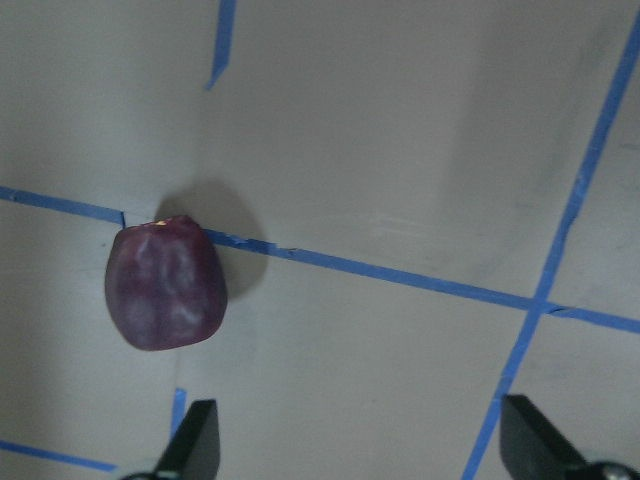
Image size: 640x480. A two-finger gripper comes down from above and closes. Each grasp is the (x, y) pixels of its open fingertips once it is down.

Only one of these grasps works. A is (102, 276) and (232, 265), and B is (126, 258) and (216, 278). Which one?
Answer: A

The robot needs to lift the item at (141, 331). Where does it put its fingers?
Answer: [[102, 276], [233, 269]]

